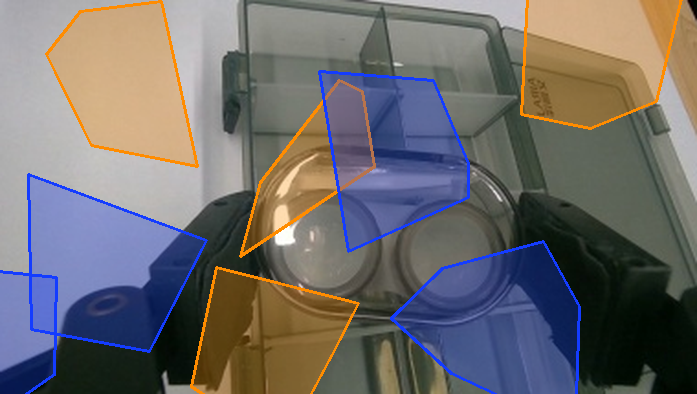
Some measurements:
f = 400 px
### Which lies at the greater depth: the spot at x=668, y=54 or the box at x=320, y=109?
spot at x=668, y=54

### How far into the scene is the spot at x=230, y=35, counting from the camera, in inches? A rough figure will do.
8

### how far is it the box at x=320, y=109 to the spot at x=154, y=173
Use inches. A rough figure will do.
3

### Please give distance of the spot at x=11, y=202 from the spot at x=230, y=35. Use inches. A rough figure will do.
5

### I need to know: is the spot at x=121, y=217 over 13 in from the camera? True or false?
False

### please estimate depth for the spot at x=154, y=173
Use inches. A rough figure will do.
7

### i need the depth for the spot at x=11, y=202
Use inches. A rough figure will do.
6

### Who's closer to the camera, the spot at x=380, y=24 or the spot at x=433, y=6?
spot at x=380, y=24

